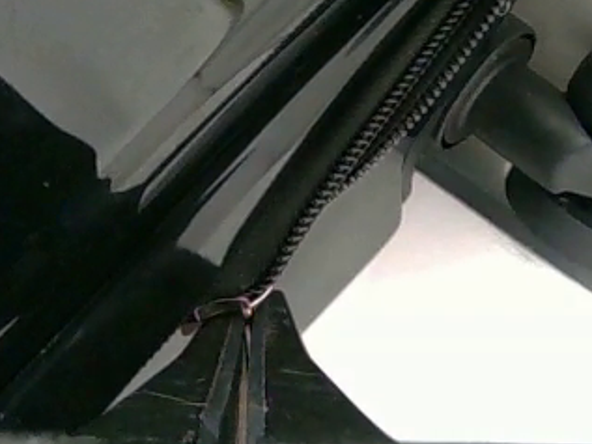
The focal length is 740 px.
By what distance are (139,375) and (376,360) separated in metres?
0.118

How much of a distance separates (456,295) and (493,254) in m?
0.018

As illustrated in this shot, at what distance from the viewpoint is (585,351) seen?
228 mm

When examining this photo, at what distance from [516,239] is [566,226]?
4.2cm

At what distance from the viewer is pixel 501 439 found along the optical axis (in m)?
0.224

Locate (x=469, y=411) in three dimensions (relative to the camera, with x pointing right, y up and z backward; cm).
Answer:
(5.3, -5.8, -22.8)

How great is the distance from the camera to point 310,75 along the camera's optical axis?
0.396 ft

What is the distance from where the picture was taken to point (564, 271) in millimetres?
238

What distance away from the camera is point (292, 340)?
4.52 inches

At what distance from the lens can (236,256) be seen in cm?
13.6

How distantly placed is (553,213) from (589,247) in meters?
0.014

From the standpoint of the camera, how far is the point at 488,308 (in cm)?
23.7

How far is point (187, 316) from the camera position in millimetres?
136

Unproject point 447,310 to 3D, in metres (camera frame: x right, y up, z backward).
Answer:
(0.048, -0.028, -0.239)

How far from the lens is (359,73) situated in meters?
0.128

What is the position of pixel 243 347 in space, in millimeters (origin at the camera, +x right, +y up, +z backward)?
(-8, -19, -114)

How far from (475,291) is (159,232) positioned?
0.142m

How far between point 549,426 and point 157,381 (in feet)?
0.527
